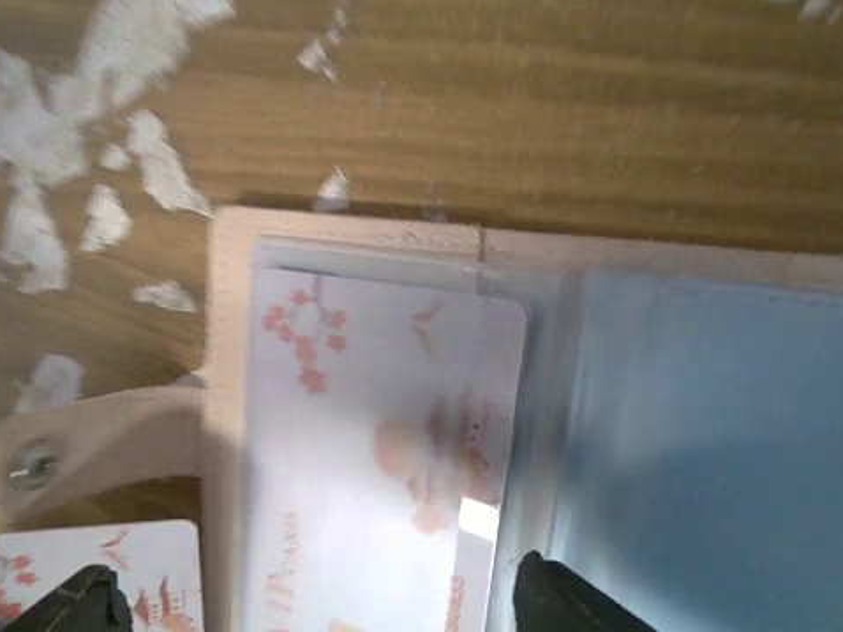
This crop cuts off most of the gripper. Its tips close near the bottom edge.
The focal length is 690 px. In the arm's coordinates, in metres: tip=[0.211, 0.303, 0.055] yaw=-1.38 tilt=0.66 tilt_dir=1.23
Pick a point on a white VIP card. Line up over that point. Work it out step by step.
White VIP card: at (381, 406)
Going straight down, the gripper lands at: (431, 525)
Offset right in the image ~ -0.010 m
Offset up in the image ~ 0.021 m
Image right, in the arm's axes = (cos(yaw), sin(yaw)) = (cos(-1.38), sin(-1.38)) = (0.190, -0.982)
Image up, in the arm's axes = (-sin(yaw), cos(yaw)) = (0.982, 0.190)
Move = offset right * image right + offset up * image up = -0.010 * (0.190, -0.982) + 0.021 * (0.982, 0.190) = (0.019, 0.014) m
New position = tip + move = (0.211, 0.303) + (0.019, 0.014) = (0.230, 0.317) m
Distance to move = sqrt(0.019**2 + 0.014**2) = 0.024 m
Lined up already (within 0.02 m)? 0.024 >= 0.02, so no
